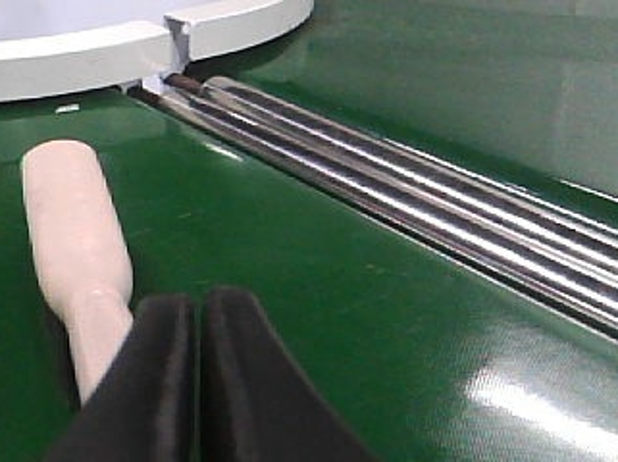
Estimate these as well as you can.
Depth reading at the surface at (137, 95)? -> Relative to the camera, the surface at (137, 95) sits at a depth of 709 mm.
Depth reading at the surface at (52, 151)? -> Relative to the camera, the surface at (52, 151) sits at a depth of 459 mm.
Depth reading at the surface at (278, 412)? -> Relative to the camera, the surface at (278, 412) sits at a depth of 90 mm.
Depth reading at the surface at (593, 447)? -> Relative to the camera, the surface at (593, 447) sits at a depth of 396 mm.
Depth reading at the surface at (541, 83)? -> Relative to the camera, the surface at (541, 83) sits at a depth of 774 mm.
Depth reading at the surface at (549, 99)? -> Relative to the camera, the surface at (549, 99) sits at a depth of 744 mm.
Give an estimate of the distance between the surface at (278, 412) and the surface at (549, 99). -> The real-world distance between the surface at (278, 412) and the surface at (549, 99) is approximately 690 mm.
Please give distance of the surface at (541, 83) from the surface at (137, 95). -> The straight-line distance between the surface at (541, 83) and the surface at (137, 95) is 319 mm.
